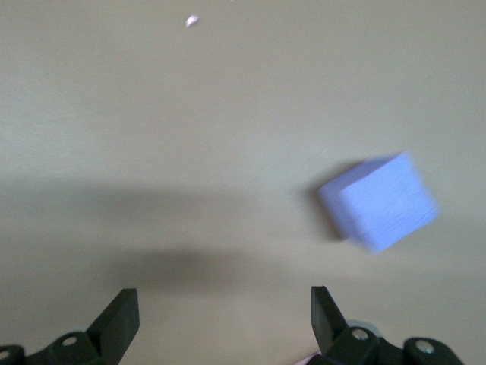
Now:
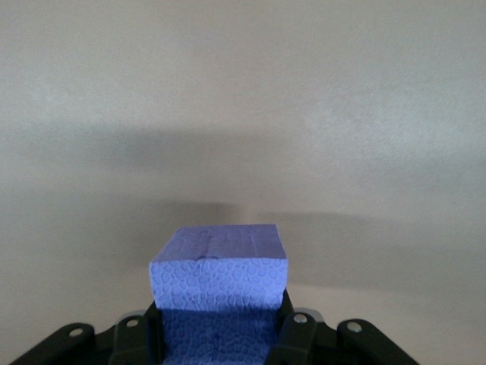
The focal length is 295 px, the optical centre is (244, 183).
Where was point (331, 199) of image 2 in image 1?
[149, 189]
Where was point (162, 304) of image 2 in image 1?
on the gripper
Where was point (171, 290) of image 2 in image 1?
moved
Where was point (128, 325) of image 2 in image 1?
on the gripper
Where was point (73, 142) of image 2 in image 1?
out of view
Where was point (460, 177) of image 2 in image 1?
[256, 174]
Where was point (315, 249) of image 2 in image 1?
[135, 235]
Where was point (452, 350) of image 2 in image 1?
[258, 332]
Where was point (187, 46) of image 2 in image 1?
[28, 52]
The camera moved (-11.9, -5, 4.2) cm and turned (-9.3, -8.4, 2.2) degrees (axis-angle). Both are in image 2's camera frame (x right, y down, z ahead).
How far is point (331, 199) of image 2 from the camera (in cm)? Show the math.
Match in image 1: (149, 189)
Lens distortion: small
Corrected for the turn = (149, 189) rotated by (9.3, 8.4, -2.2) degrees = (194, 144)
Disparity in x = 194 - 331 = -137 px
Pixels from centre = 194 - 244 = -50 px
Depth = (focal length * move right - pixels from centre * move ahead) / disparity = (295 * (-11.9) - (-50) * 4.2) / (-137) = (-3510.5 - (-210)) / (-137) = -3300.5 / (-137) = 24.1 cm
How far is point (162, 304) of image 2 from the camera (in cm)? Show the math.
Match in image 1: it moves with the camera, so can't triangulate
Depth by eye ≈ 12.4 cm
